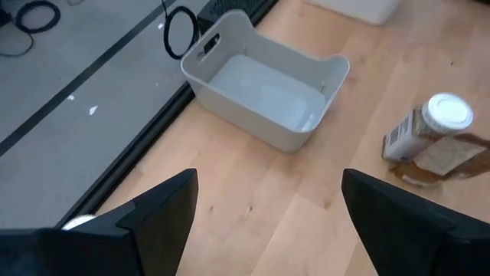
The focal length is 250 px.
Is it true that the white-capped jar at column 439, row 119 is anywhere but the left half of the image?
1) no
2) yes
=> 2
Which way should the white-capped jar slide to get closer to the centre of the photo, right or left?
1) left
2) right
=> 1
Assuming grippers parked at each side edge of the image and the closer one picks things up, will the left gripper pick up the brown packet at column 455, row 158?
1) yes
2) no
=> 2
